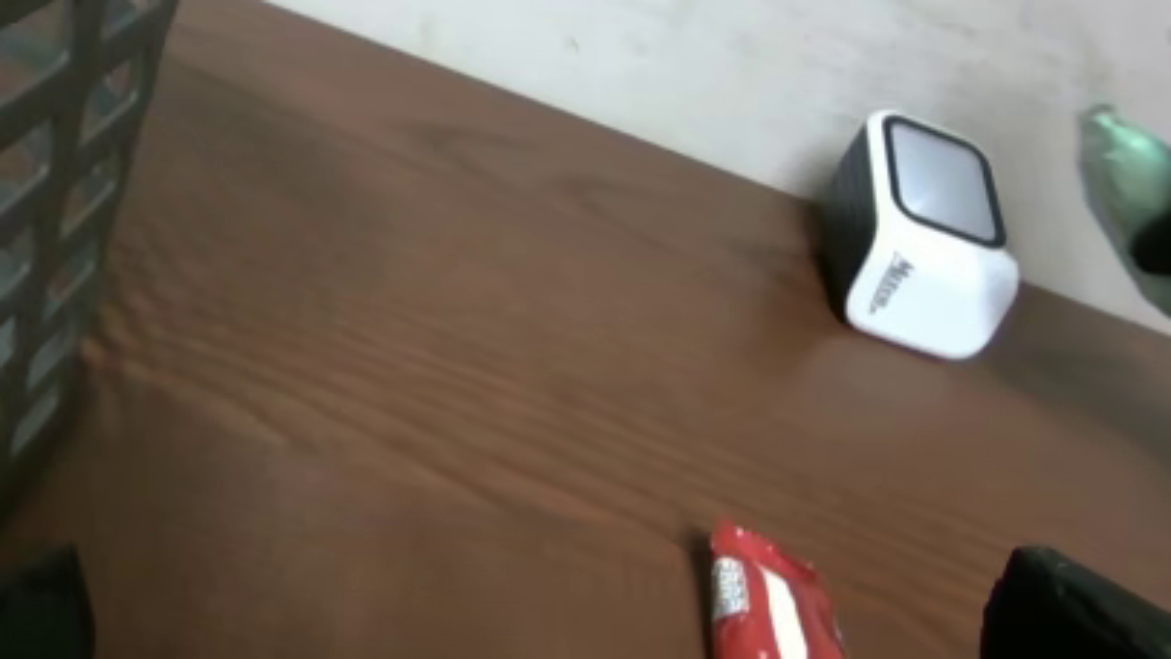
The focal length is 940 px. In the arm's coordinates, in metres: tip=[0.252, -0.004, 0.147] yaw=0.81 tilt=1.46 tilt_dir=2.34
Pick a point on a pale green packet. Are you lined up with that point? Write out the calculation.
Pale green packet: at (1134, 169)
Spot straight below the gripper: below the picture
Gap right in the picture ~ 0.286 m
Gap up in the picture ~ 0.310 m
Picture right, in the arm's axes = (cos(yaw), sin(yaw)) = (cos(0.81), sin(0.81)) = (0.689, 0.724)
Picture up, in the arm's axes = (-sin(yaw), cos(yaw)) = (-0.724, 0.689)
Move = gap right * picture right + gap up * picture up = 0.286 * (0.689, 0.724) + 0.310 * (-0.724, 0.689) = (-0.027, 0.421) m
Target = tip + move = (0.252, -0.004) + (-0.027, 0.421) = (0.225, 0.417) m
Distance to move = sqrt((-0.027)**2 + 0.421**2) = 0.422 m
Lined up (within 0.02 m)? 0.422 >= 0.02, so no
